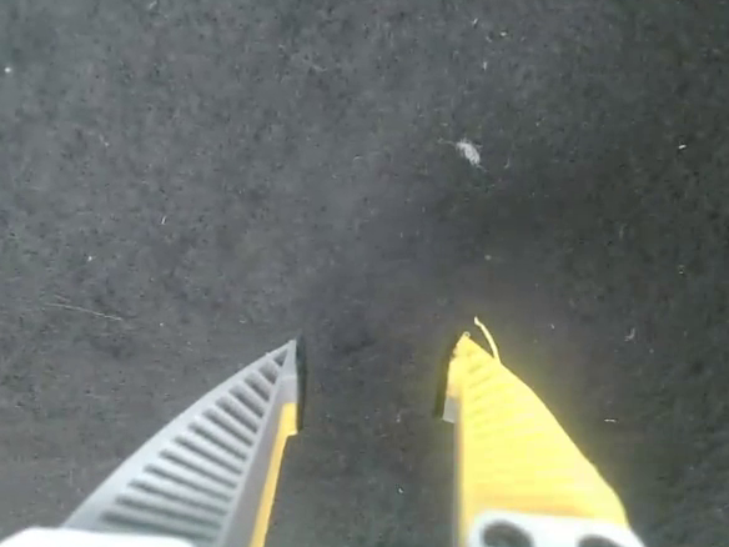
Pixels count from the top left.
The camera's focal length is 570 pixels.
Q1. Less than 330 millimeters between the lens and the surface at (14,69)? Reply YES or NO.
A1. YES

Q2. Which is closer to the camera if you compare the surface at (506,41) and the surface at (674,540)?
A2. surface at (506,41)

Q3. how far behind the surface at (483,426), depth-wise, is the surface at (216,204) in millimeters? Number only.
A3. 65

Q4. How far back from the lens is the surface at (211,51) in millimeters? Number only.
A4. 149

